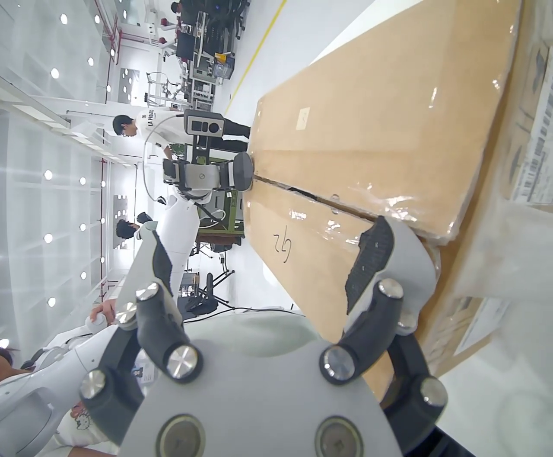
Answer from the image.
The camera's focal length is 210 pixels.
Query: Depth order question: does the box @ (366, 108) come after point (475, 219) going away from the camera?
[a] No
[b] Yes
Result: [b] Yes
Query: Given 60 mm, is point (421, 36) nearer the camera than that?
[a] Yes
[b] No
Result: [b] No
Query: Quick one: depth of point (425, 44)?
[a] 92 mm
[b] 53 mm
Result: [a] 92 mm
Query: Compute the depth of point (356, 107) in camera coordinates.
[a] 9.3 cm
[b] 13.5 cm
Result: [b] 13.5 cm
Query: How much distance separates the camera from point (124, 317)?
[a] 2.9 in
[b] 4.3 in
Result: [a] 2.9 in
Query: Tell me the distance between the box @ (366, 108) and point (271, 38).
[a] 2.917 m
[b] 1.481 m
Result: [a] 2.917 m
